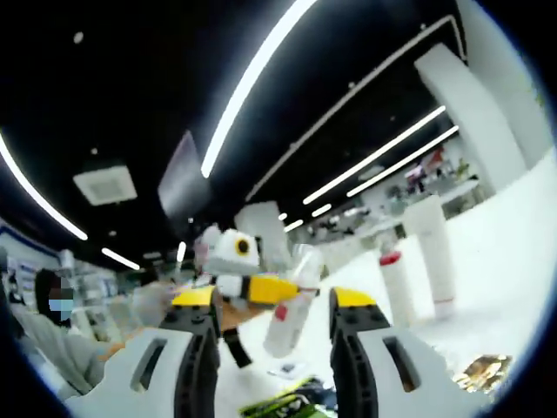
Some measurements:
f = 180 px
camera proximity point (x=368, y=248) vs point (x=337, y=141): Point (x=368, y=248)
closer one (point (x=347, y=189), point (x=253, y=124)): Point (x=253, y=124)
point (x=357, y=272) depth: 2.3 feet
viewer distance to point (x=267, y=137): 10.0 feet
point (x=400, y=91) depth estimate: 7.3 feet
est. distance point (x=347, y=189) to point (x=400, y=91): 10.8 feet
